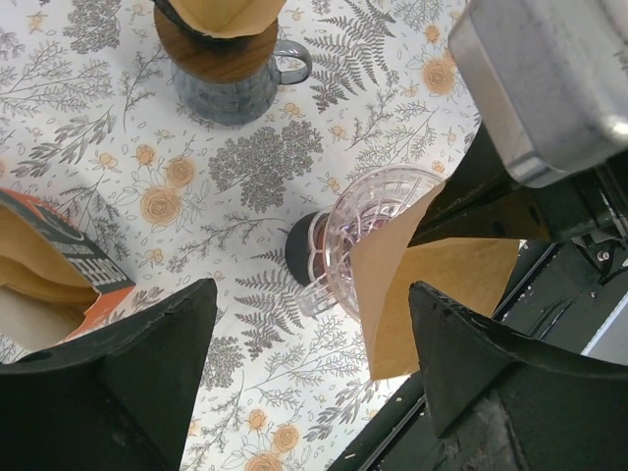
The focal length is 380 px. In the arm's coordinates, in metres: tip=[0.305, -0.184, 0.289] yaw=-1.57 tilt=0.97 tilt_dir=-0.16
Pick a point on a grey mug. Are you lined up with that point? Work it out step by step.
Grey mug: at (236, 103)
Where the gripper would land if lowered straight down: (255, 278)
Gap right in the picture ≈ -0.027 m
Gap up in the picture ≈ 0.172 m
Picture right, in the arm's axes = (cos(yaw), sin(yaw)) = (cos(-1.57), sin(-1.57)) = (0.001, -1.000)
Picture up, in the arm's axes = (-sin(yaw), cos(yaw)) = (1.000, 0.001)
Move = gap right × picture right + gap up × picture up = -0.027 × (0.001, -1.000) + 0.172 × (1.000, 0.001) = (0.172, 0.027) m
Target = tip + move = (0.305, -0.184) + (0.172, 0.027) = (0.477, -0.157) m
Length of the move = √(0.172² + 0.027²) = 0.174 m
Lined up (within 0.02 m)? 0.174 ≥ 0.02, so no
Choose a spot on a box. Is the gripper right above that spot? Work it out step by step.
Box: at (46, 311)
Where the gripper would land if lowered straight down: (255, 278)
Gap right in the picture ≈ -0.171 m
Gap up in the picture ≈ -0.027 m
Picture right, in the arm's axes = (cos(yaw), sin(yaw)) = (cos(-1.57), sin(-1.57)) = (0.001, -1.000)
Picture up, in the arm's axes = (-sin(yaw), cos(yaw)) = (1.000, 0.001)
Move = gap right × picture right + gap up × picture up = -0.171 × (0.001, -1.000) + (-0.027) × (1.000, 0.001) = (-0.027, 0.171) m
Target = tip + move = (0.305, -0.184) + (-0.027, 0.171) = (0.278, -0.013) m
Length of the move = √((-0.027)² + 0.171²) = 0.173 m
Lined up (within 0.02 m)? 0.173 ≥ 0.02, so no
